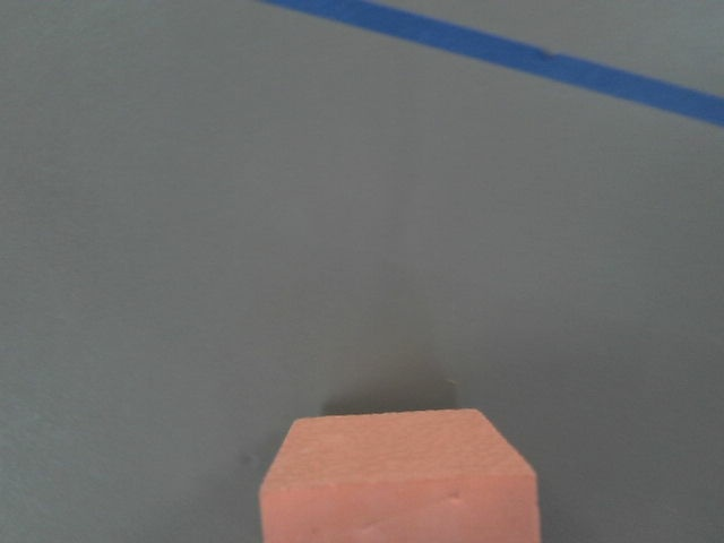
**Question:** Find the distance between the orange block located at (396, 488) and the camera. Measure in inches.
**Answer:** roughly 4.5 in

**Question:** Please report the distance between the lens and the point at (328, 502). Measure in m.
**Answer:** roughly 0.113 m

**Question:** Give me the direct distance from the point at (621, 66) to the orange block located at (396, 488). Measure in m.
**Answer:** roughly 0.171 m

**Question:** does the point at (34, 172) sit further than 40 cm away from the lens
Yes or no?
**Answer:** no

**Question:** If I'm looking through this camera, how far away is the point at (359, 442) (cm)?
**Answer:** roughly 14.2 cm

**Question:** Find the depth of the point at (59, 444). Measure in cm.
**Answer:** roughly 18.4 cm

